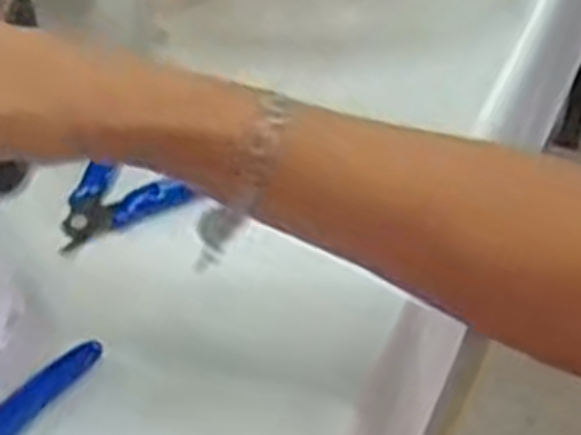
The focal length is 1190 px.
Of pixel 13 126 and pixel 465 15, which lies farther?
pixel 465 15

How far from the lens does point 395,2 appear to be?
617mm

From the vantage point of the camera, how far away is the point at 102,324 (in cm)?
50.0

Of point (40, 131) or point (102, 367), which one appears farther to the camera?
point (102, 367)

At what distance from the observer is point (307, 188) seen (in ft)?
1.253

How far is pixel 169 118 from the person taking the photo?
1.191ft

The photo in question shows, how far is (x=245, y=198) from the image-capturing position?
15.32 inches

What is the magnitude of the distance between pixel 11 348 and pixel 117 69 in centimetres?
16.7

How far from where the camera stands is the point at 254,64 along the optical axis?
0.633m

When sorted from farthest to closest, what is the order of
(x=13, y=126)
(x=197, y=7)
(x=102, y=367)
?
(x=197, y=7) → (x=102, y=367) → (x=13, y=126)

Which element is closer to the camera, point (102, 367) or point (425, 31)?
point (102, 367)

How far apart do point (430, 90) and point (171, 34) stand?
14.8cm

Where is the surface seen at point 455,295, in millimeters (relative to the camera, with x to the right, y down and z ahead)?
(56, 27, 406)

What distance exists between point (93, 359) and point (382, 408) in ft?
0.383

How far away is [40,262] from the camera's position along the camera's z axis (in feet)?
1.701

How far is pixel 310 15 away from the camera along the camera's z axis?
2.010 feet

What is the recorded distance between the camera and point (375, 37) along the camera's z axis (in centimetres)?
63.0

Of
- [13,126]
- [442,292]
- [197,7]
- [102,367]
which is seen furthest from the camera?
[197,7]

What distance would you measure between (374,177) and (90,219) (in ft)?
0.646

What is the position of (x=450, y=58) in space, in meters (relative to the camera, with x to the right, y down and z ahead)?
(0.088, -0.087, 0.648)

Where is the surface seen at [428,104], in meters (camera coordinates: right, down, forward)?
(0.077, -0.063, 0.662)

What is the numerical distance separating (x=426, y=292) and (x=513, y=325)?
3.1 centimetres

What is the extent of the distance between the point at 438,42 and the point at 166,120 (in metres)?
0.307
